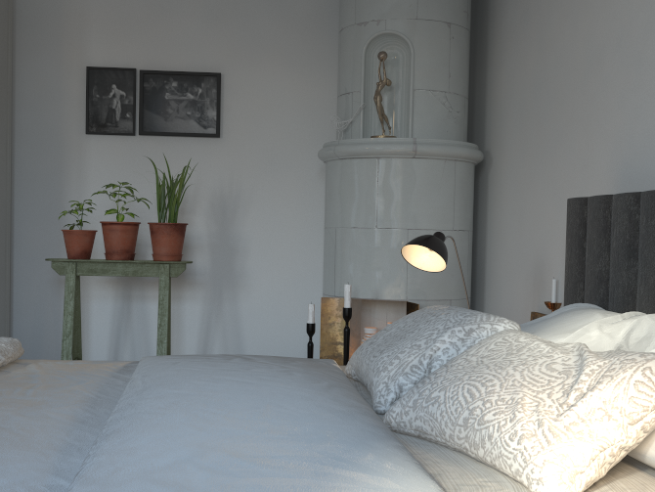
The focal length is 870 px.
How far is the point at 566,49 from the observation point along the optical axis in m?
3.24

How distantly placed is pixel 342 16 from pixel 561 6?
115 centimetres

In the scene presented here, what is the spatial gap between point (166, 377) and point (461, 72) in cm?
261

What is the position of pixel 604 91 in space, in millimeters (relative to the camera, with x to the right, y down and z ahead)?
(913, -508, 2900)

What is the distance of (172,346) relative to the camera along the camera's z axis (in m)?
4.50

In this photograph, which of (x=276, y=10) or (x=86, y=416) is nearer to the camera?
(x=86, y=416)

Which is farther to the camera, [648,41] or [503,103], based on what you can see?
[503,103]

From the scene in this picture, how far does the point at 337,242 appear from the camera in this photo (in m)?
3.98

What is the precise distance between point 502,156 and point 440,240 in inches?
49.0

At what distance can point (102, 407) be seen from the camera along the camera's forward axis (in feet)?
5.86

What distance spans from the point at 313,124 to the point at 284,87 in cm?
24

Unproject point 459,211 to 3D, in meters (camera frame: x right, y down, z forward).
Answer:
(0.60, -0.15, 3.94)

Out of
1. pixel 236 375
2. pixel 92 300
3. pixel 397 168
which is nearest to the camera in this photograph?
pixel 236 375

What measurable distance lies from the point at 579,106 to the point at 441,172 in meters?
0.87

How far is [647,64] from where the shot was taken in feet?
8.56

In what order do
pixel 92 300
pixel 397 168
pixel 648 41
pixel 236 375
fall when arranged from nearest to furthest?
pixel 236 375
pixel 648 41
pixel 397 168
pixel 92 300

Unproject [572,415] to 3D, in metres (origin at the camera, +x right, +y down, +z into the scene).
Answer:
(0.39, 0.27, 1.37)

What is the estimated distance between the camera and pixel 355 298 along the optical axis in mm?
3901

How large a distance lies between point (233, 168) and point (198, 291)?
2.19ft

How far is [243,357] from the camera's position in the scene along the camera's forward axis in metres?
2.16

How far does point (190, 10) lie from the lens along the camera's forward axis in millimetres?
4476

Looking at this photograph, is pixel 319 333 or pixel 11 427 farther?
pixel 319 333

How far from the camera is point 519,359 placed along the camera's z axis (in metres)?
1.59
